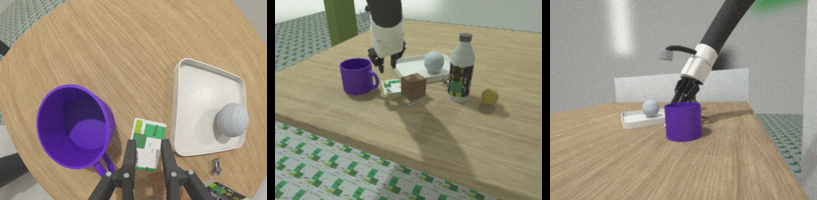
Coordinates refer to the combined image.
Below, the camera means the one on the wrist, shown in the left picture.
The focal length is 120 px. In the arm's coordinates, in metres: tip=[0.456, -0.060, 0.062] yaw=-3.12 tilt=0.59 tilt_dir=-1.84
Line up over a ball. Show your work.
Ball: at (232, 120)
Going straight down, the gripper lands at: (141, 137)
Error right in the image ≈ 0.142 m
Error up in the image ≈ 0.021 m
Image right, in the arm's axes = (cos(yaw), sin(yaw)) = (cos(-3.12), sin(-3.12)) = (-1.000, -0.022)
Image up, in the arm's axes = (-sin(yaw), cos(yaw)) = (0.022, -1.000)
Move = error right · image right + error up · image up = 0.142 · (-1.000, -0.022) + 0.021 · (0.022, -1.000) = (-0.142, -0.024) m
Goal = tip + move = (0.456, -0.060) + (-0.142, -0.024) = (0.314, -0.084) m
Distance to move = √((-0.142)² + (-0.024)²) = 0.144 m
Already lined up (within 0.02 m)? 0.144 ≥ 0.02, so no
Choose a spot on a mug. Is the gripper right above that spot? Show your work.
Mug: at (75, 128)
Going straight down, the gripper lands at: (141, 137)
Error right in the image ≈ -0.106 m
Error up in the image ≈ 0.012 m
Image right, in the arm's axes = (cos(yaw), sin(yaw)) = (cos(-3.12), sin(-3.12)) = (-1.000, -0.022)
Image up, in the arm's axes = (-sin(yaw), cos(yaw)) = (0.022, -1.000)
Move = error right · image right + error up · image up = -0.106 · (-1.000, -0.022) + 0.012 · (0.022, -1.000) = (0.106, -0.010) m
Goal = tip + move = (0.456, -0.060) + (0.106, -0.010) = (0.562, -0.070) m
Distance to move = √(0.106² + (-0.010)²) = 0.106 m
Lined up (within 0.02 m)? 0.106 ≥ 0.02, so no
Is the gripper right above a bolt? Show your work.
Bolt: at (217, 169)
Going straight down, the gripper lands at: (141, 137)
Error right in the image ≈ 0.154 m
Error up in the image ≈ -0.084 m
Image right, in the arm's axes = (cos(yaw), sin(yaw)) = (cos(-3.12), sin(-3.12)) = (-1.000, -0.022)
Image up, in the arm's axes = (-sin(yaw), cos(yaw)) = (0.022, -1.000)
Move = error right · image right + error up · image up = 0.154 · (-1.000, -0.022) + (-0.084) · (0.022, -1.000) = (-0.156, 0.081) m
Goal = tip + move = (0.456, -0.060) + (-0.156, 0.081) = (0.300, 0.021) m
Distance to move = √((-0.156)² + 0.081²) = 0.176 m
Lined up (within 0.02 m)? 0.176 ≥ 0.02, so no
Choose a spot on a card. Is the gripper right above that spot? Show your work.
Card: at (147, 142)
Going straight down, the gripper lands at: (141, 137)
Error right in the image ≈ 0.010 m
Error up in the image ≈ -0.010 m
Image right, in the arm's axes = (cos(yaw), sin(yaw)) = (cos(-3.12), sin(-3.12)) = (-1.000, -0.022)
Image up, in the arm's axes = (-sin(yaw), cos(yaw)) = (0.022, -1.000)
Move = error right · image right + error up · image up = 0.010 · (-1.000, -0.022) + (-0.010) · (0.022, -1.000) = (-0.010, 0.010) m
Goal = tip + move = (0.456, -0.060) + (-0.010, 0.010) = (0.446, -0.050) m
Distance to move = √((-0.010)² + 0.010²) = 0.014 m
Lined up (within 0.02 m)? 0.014 < 0.02, so yes
